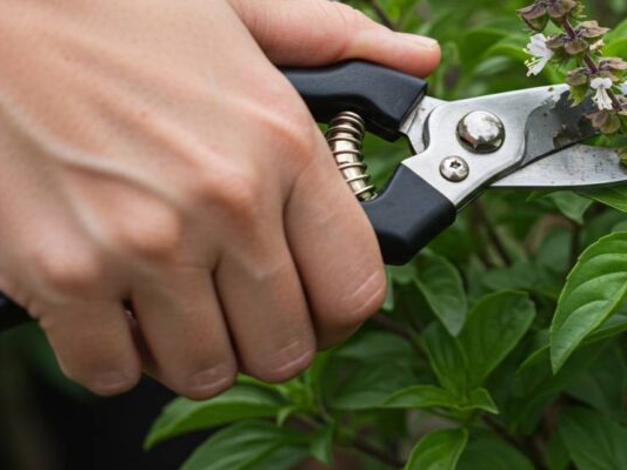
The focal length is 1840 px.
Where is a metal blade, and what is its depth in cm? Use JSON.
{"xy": [587, 168], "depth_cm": 51.4}
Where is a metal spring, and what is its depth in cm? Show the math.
Position in the image: (351, 153)
Edges: (340, 113), (362, 200)
Size in the image = √((362 - 340)² + (200 - 113)²) = 90 px
True size ≈ 2.5 cm
Depth = focal length × true size / size in the image = 1840 × 2.5 / 90 = 51.1 cm
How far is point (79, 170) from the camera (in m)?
0.445
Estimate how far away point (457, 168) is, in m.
0.512
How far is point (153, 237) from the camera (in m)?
0.443
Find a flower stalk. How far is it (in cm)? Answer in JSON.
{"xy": [568, 28], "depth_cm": 49.6}
